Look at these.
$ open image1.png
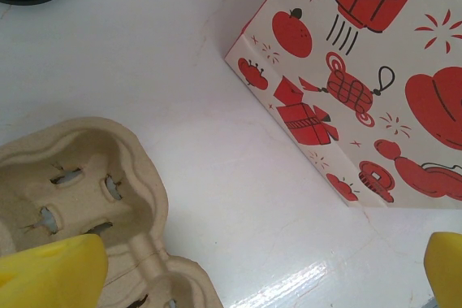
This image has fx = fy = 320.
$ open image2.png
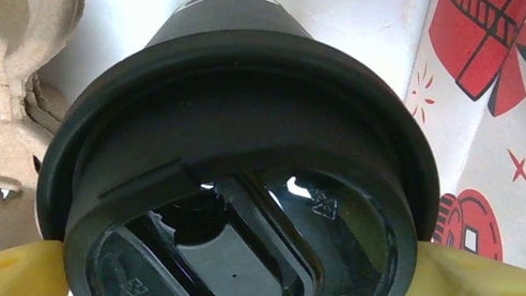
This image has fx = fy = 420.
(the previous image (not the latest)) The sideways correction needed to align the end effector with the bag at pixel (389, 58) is 7.0 cm to the right.
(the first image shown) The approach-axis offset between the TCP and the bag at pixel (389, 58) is 10.7 cm.
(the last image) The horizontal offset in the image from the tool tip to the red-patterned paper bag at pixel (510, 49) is 8.3 cm to the right.
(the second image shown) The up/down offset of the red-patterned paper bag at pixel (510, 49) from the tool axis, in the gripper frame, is 3.3 cm up.
